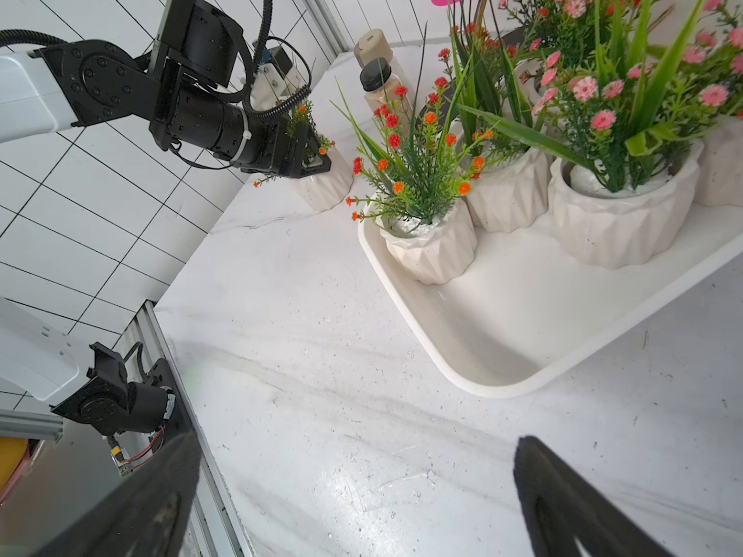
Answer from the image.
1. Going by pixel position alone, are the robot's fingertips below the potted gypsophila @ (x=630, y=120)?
yes
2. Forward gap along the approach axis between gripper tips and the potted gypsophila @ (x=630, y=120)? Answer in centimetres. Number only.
14.8
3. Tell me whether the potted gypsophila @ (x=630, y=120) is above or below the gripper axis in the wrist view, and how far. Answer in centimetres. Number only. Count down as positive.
-7.7
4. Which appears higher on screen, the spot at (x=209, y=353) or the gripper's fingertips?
the spot at (x=209, y=353)
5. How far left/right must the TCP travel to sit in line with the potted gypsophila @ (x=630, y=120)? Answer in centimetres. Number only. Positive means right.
16.3
